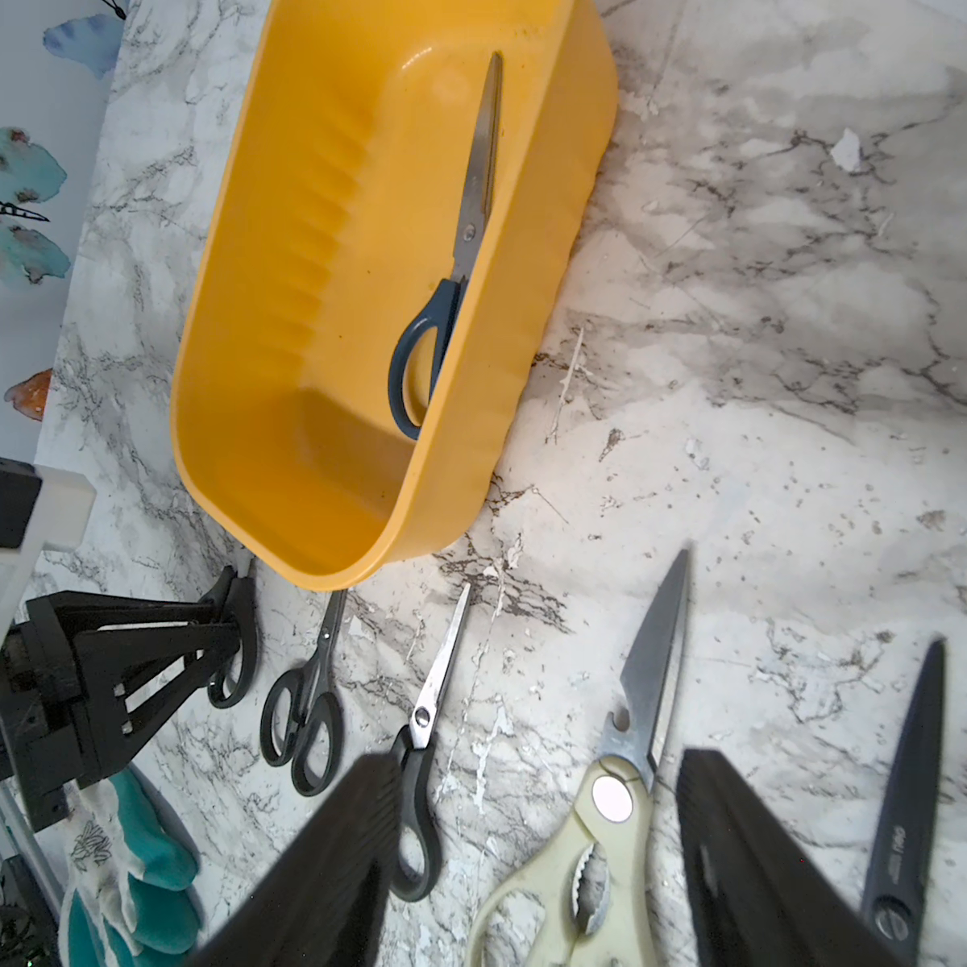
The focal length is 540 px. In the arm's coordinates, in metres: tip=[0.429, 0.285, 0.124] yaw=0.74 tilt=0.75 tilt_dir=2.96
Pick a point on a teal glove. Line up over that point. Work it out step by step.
Teal glove: pixel (129, 918)
Spot straight below the gripper: (682, 666)
Offset right in the image ≈ -0.329 m
Offset up in the image ≈ -0.170 m
Image right, in the arm's axes = (cos(yaw), sin(yaw)) = (cos(0.74), sin(0.74)) = (0.738, 0.674)
Image up, in the arm's axes = (-sin(yaw), cos(yaw)) = (-0.674, 0.738)
Move = offset right · image right + offset up · image up = -0.329 · (0.738, 0.674) + (-0.170) · (-0.674, 0.738) = (-0.128, -0.347) m
Goal = tip + move = (0.429, 0.285) + (-0.128, -0.347) = (0.301, -0.062) m
Length of the move = √((-0.128)² + (-0.347)²) = 0.370 m
Already lined up (within 0.02 m)? 0.370 ≥ 0.02, so no
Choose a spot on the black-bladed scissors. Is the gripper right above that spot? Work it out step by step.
Black-bladed scissors: pixel (435, 320)
Spot straight below the gripper: (682, 666)
Offset right in the image ≈ -0.095 m
Offset up in the image ≈ 0.129 m
Image right, in the arm's axes = (cos(yaw), sin(yaw)) = (cos(0.74), sin(0.74)) = (0.738, 0.674)
Image up, in the arm's axes = (-sin(yaw), cos(yaw)) = (-0.674, 0.738)
Move = offset right · image right + offset up · image up = -0.095 · (0.738, 0.674) + 0.129 · (-0.674, 0.738) = (-0.157, 0.031) m
Goal = tip + move = (0.429, 0.285) + (-0.157, 0.031) = (0.272, 0.316) m
Length of the move = √((-0.157)² + 0.031²) = 0.160 m
Lined up (within 0.02 m)? 0.160 ≥ 0.02, so no
